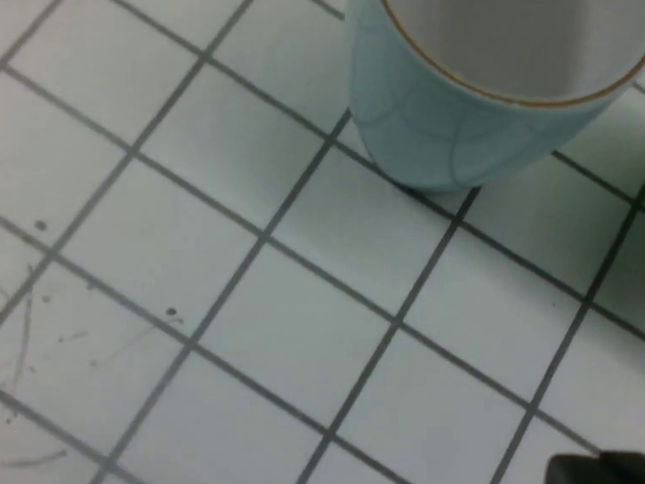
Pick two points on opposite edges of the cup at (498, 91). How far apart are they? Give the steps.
Real span ≈ 7.2 cm
Edge pixels: (349, 91), (625, 91)
Apparent span = 625 − 349 = 276 px
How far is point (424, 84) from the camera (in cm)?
17.8
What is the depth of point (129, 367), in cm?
21.9
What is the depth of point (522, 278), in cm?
24.7
